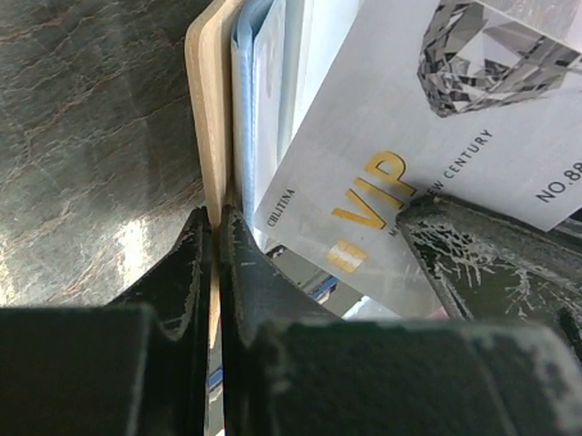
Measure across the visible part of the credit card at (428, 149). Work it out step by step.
Physical size ≈ 5.7 cm
Endpoints: (319, 89), (561, 223)
Size in the image = √((561 − 319)² + (223 − 89)²) = 277 px
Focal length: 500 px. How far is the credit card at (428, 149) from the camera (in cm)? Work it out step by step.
Depth = focal length × physical size / size in the image = 500 × 5.7 / 277 = 10.3 cm
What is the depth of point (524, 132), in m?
0.10
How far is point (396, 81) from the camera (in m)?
0.11
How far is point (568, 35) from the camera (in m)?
0.60
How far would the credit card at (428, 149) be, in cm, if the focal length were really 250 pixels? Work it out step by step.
Depth = focal length × physical size / size in the image = 250 × 5.7 / 277 = 5.1 cm
